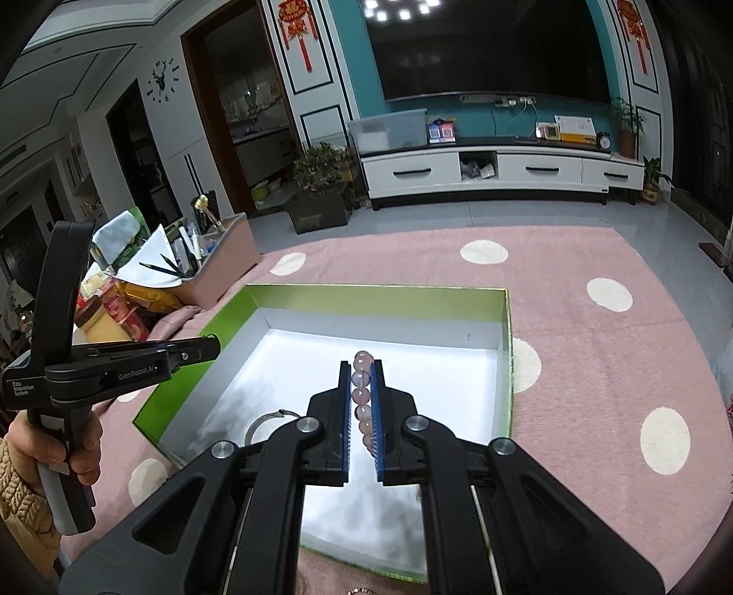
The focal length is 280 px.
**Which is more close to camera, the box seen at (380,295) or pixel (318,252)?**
That's the box seen at (380,295).

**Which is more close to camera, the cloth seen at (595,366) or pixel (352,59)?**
That's the cloth seen at (595,366).

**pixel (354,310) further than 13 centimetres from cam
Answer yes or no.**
Yes

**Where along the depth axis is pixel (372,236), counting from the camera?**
0.478 metres.

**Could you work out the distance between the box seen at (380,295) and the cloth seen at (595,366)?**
About 0.224 metres.

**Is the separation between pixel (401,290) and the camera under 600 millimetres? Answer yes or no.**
Yes

